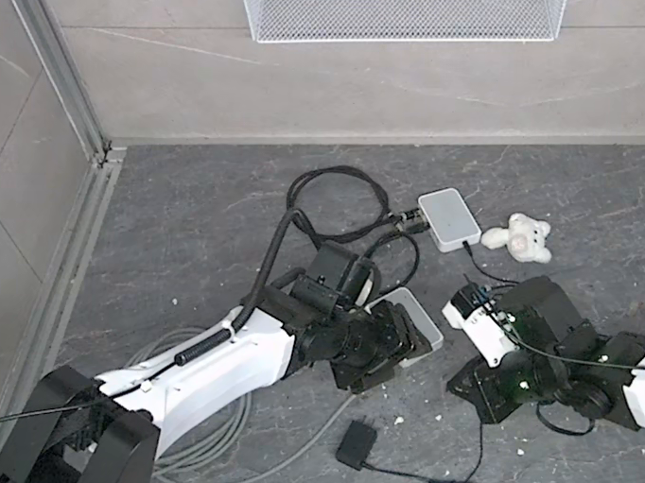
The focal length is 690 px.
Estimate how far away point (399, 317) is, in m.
0.803
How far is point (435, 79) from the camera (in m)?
1.177
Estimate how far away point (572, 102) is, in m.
1.210
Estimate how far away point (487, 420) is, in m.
0.756
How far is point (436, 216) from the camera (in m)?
1.108
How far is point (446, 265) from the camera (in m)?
1.068
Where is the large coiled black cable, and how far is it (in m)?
(314, 173), 1.187 m
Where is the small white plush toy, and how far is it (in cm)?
(523, 237), 105.2 cm
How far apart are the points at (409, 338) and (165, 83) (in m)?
0.670
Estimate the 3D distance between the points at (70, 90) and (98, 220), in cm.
22.3
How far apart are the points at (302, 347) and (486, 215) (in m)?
0.556
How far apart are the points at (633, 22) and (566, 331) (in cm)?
61.9
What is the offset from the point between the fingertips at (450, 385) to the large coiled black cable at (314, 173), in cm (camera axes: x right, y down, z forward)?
-20.8, -27.6, 33.2
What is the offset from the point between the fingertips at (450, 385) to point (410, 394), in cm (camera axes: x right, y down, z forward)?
-4.8, 3.3, 7.7
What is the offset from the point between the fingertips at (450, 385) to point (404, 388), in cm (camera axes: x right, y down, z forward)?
-5.6, 2.8, 8.5
